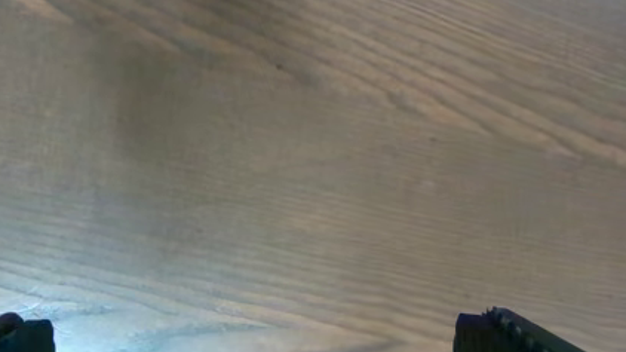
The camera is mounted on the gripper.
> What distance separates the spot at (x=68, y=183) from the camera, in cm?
29.9
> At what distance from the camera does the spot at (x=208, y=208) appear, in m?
0.334
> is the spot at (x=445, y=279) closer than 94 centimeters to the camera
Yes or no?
yes
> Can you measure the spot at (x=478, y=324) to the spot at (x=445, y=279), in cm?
32.5
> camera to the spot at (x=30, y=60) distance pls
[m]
0.294
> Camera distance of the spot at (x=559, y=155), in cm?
46.2
